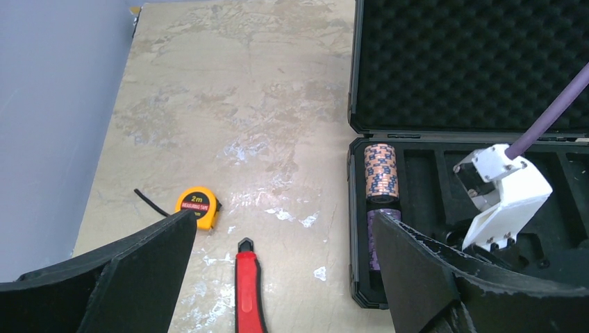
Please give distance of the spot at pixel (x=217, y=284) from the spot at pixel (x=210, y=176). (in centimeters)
roughly 15 cm
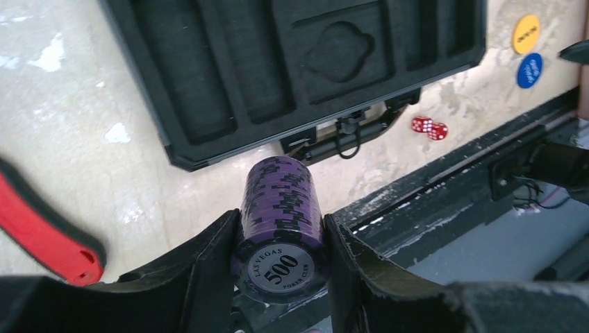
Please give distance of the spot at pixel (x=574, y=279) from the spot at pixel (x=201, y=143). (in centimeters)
roughly 76 cm
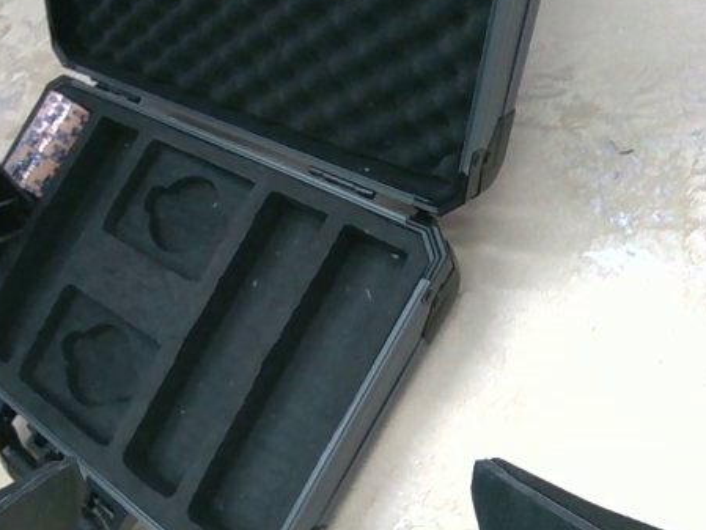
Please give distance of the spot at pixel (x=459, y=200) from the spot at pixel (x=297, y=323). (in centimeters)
roughly 10 cm
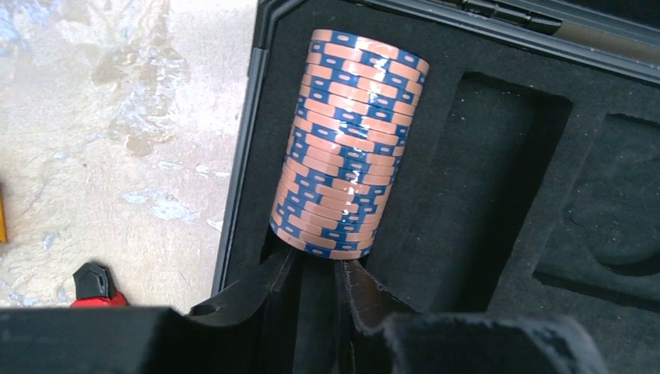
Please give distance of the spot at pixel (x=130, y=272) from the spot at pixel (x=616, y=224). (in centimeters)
roughly 25 cm
